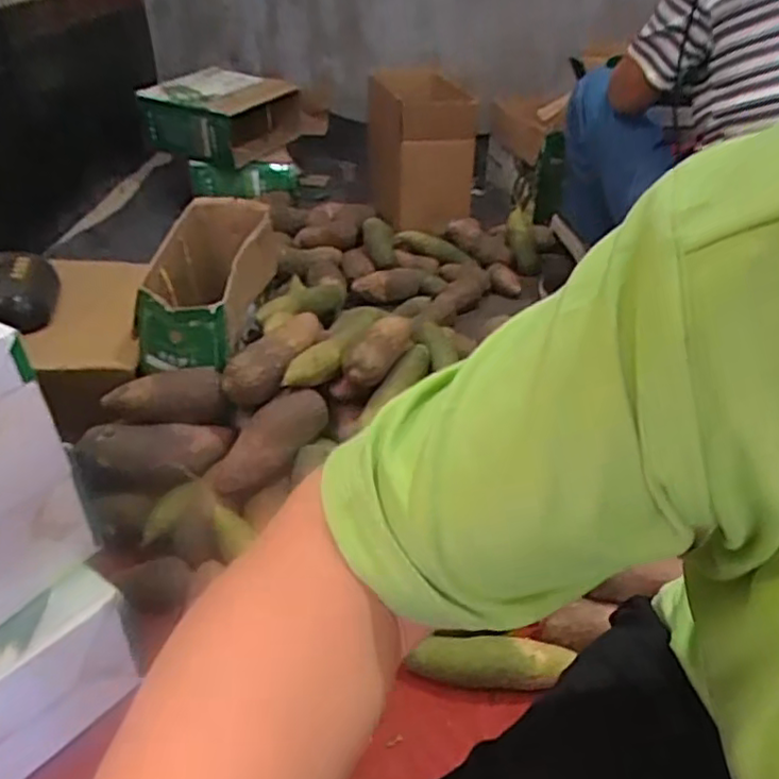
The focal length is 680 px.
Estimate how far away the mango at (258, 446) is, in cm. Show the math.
Endpoints: (316, 391), (220, 496)
Actual size ~ 18.4 cm
Size in pixels = sqrt((316 - 220)**2 + (496 - 391)**2) = 142 px
Distance from the camera = focal length * actual size / size in pixels = 680 * 18.4 / 142 = 88.1 cm
